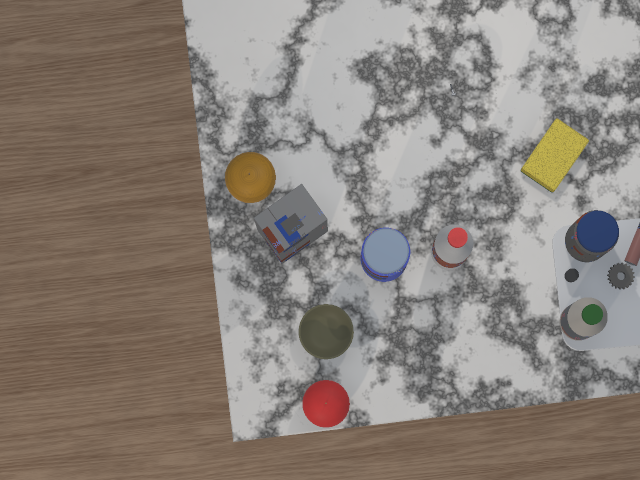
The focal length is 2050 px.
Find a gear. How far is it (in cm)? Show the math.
Position in the image: (620, 282)
Edge pixels: (607, 279), (633, 272)
Apparent size = √((633 − 607)² + (279 − 272)²) = 27 px
Actual size ≈ 4.2 cm
Depth = focal length × actual size ÷ apparent size = 2050 × 4.2 ÷ 27 = 318.9 cm
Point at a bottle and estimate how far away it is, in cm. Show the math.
Position in the image: (583, 319)
Edge pixels: (575, 302), (591, 335)
Apparent size = √((591 − 575)² + (335 − 302)²) = 37 px
Actual size ≈ 5.5 cm
Depth = focal length × actual size ÷ apparent size = 2050 × 5.5 ÷ 37 = 304.7 cm
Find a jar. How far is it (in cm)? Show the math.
Position in the image: (385, 254)
Edge pixels: (361, 255), (409, 255)
Apparent size = 409 − 361 = 48 px
Actual size ≈ 7.6 cm
Depth = focal length × actual size ÷ apparent size = 2050 × 7.6 ÷ 48 = 324.6 cm
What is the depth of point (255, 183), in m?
3.302
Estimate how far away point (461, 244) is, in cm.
313.3
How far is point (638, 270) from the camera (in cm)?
318.0
